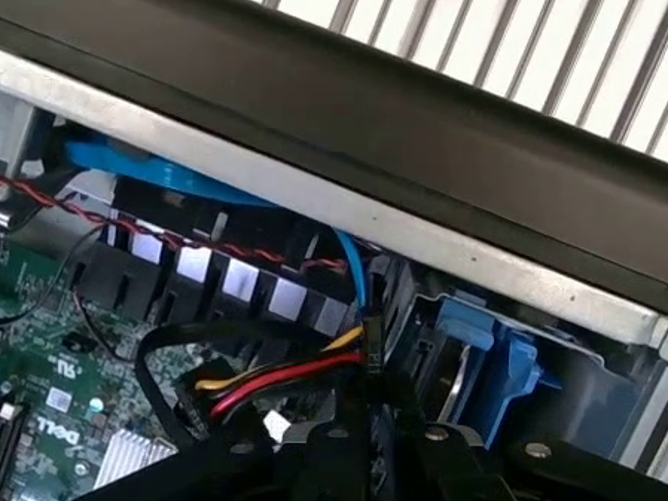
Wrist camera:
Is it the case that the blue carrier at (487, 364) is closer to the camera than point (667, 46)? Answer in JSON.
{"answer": true}

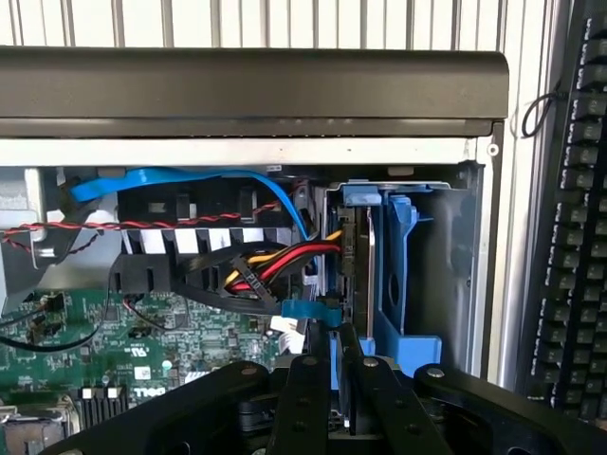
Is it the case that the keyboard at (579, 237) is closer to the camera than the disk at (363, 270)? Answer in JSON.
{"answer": false}

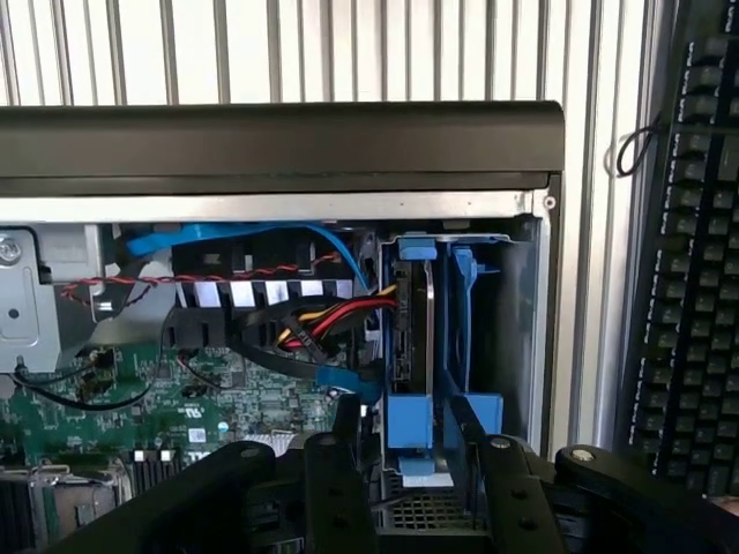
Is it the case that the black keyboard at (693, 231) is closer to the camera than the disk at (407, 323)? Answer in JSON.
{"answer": false}

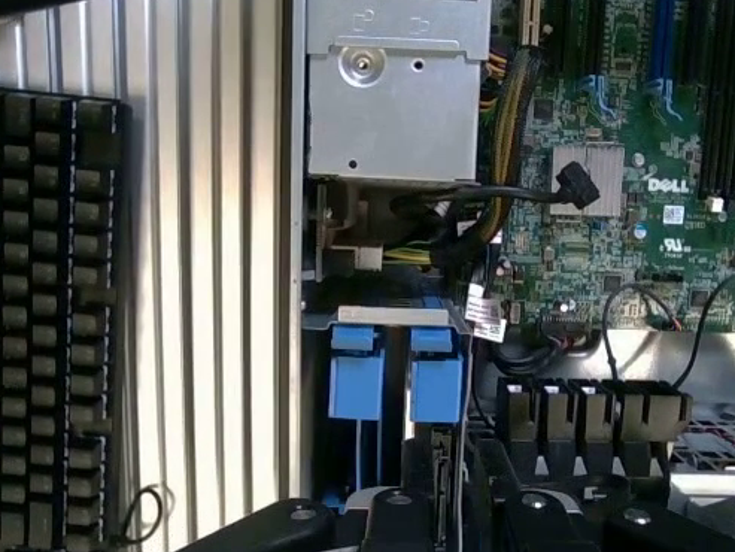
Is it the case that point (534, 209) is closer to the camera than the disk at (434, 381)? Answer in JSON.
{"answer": false}

